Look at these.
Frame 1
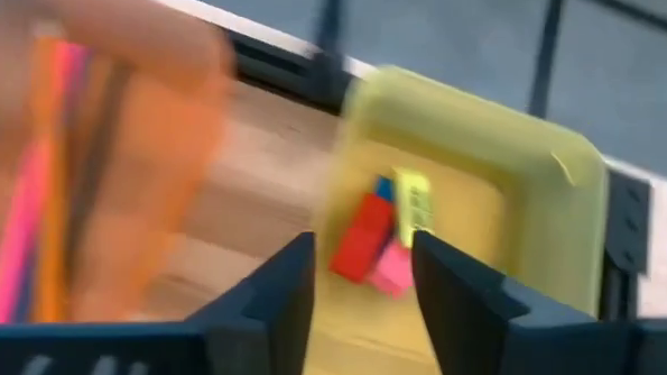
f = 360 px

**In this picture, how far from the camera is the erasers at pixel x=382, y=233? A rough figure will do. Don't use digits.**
twenty centimetres

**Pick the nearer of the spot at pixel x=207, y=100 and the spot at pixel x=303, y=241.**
the spot at pixel x=303, y=241

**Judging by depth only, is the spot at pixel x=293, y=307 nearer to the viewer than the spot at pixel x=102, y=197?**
yes

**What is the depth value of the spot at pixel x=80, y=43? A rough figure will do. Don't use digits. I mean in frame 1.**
twenty-one centimetres

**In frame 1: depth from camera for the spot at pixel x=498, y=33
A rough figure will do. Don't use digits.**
one hundred thirty centimetres

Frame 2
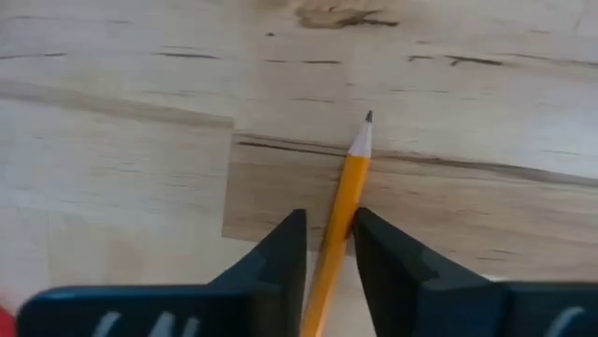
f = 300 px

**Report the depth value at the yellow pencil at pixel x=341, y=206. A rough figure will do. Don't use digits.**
eleven centimetres

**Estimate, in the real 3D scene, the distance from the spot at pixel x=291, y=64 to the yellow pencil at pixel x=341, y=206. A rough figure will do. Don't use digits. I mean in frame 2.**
five centimetres

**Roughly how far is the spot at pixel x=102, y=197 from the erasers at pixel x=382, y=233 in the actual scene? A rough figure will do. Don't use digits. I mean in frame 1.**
sixteen centimetres

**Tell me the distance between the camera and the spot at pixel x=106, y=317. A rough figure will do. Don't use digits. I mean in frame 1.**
nineteen centimetres

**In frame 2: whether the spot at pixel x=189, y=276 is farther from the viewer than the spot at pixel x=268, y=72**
yes

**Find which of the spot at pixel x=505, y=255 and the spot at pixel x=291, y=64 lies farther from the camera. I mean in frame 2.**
the spot at pixel x=505, y=255

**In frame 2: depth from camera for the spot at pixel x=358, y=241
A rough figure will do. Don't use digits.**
ten centimetres

